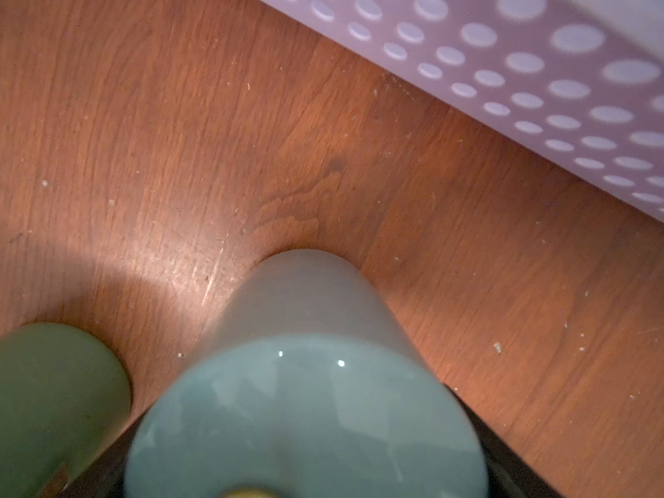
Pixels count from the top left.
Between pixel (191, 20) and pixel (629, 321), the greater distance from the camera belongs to pixel (629, 321).
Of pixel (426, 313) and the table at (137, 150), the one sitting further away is pixel (426, 313).
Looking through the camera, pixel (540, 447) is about 18 centimetres away.
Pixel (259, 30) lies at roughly 12 centimetres from the camera.
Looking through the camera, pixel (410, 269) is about 15 centimetres away.
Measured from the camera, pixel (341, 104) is 13 centimetres away.
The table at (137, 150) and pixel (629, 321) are 26 centimetres apart.
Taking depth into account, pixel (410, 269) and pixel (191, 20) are 15 centimetres apart.
